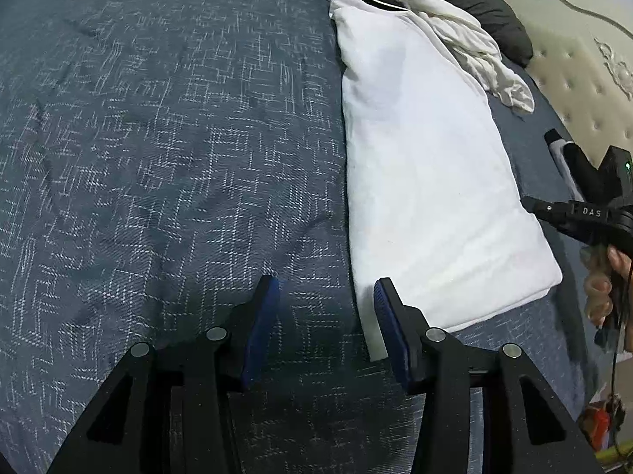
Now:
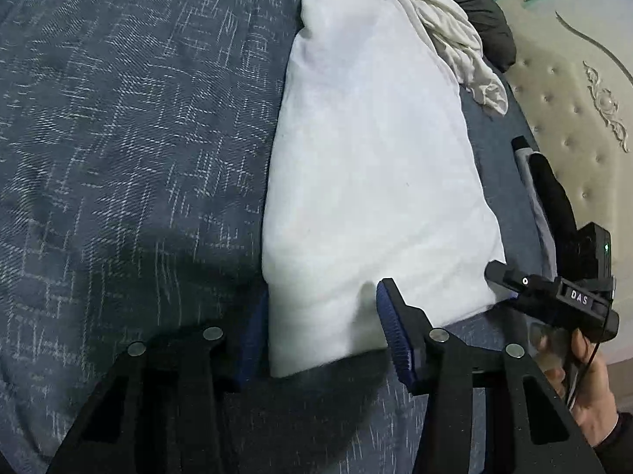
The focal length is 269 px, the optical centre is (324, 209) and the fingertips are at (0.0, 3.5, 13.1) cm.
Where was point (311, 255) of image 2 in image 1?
[393, 258]
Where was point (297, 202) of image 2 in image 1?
[375, 218]
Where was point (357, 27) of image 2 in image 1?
[392, 60]
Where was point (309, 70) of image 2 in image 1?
[363, 108]
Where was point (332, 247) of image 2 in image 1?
[408, 250]
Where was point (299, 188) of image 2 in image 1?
[374, 207]
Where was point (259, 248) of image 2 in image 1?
[348, 255]
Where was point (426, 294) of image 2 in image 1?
[491, 280]
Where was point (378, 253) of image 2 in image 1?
[445, 251]
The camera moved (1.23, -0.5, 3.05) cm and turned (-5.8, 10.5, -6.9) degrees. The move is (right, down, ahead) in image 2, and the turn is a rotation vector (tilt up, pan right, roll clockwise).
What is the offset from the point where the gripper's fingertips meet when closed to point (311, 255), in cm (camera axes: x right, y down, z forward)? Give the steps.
In image 1: (393, 258)
Lens distortion: too large to triangulate
Estimated depth ≈ 11.6 cm
Right of the camera = (x - centre x) * depth / focal length = (311 - 324) * 11.6 / 269 = -0.6 cm
Down from the camera = (y - centre y) * depth / focal length = (255 - 209) * 11.6 / 269 = 2.0 cm
Offset = (right, down, depth) - fingertips = (-0.6, 2.0, 11.6) - (0.0, 3.5, 13.1) = (-0.6, -1.5, -1.5) cm
Between the fingers? no
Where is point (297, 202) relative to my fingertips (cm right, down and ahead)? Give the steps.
In image 1: (375, 218)
Lens distortion: small
Corrected for the turn = (375, 218) rotated by (5.8, -10.5, 6.9) degrees = (325, 194)
Shift in x = 325 - 297 = 28 px
Pixels from centre = 325 - 324 = 1 px
Depth = (focal length * move right - pixels from centre * move ahead) / shift = (269 * 1.23 - 1 * 3.05) / 28 = (330.87 - 3.05) / 28 = 327.82 / 28 = 11.7 cm
Right of the camera = (x - centre x) * depth / focal length = (297 - 324) * 11.7 / 269 = -1.2 cm
Down from the camera = (y - centre y) * depth / focal length = (202 - 209) * 11.7 / 269 = -0.3 cm
Offset = (right, down, depth) - fingertips = (-1.2, -0.3, 11.7) - (0.0, 3.5, 13.1) = (-1.2, -3.8, -1.4) cm
Between the fingers? no
